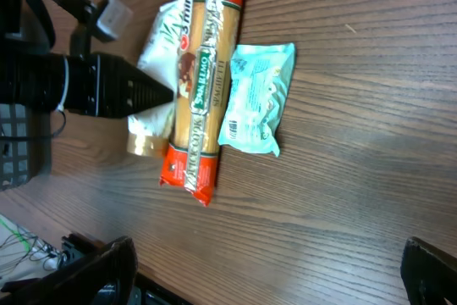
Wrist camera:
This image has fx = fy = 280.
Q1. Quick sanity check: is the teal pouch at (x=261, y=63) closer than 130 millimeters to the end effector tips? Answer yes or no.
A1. no

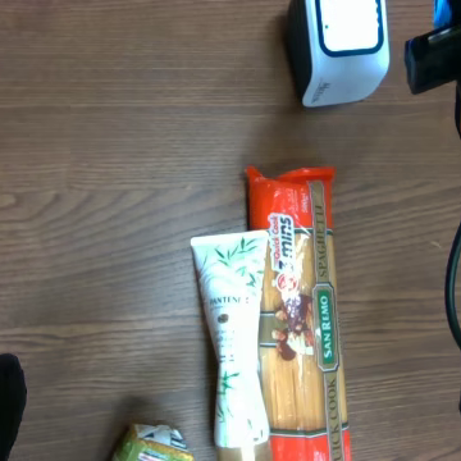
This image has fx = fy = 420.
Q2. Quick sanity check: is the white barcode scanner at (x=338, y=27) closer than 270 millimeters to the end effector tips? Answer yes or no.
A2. no

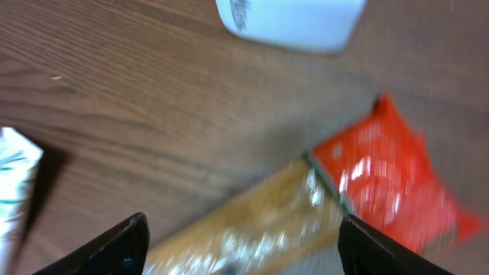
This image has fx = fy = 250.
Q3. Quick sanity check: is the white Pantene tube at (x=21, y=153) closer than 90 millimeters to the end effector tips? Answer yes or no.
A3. no

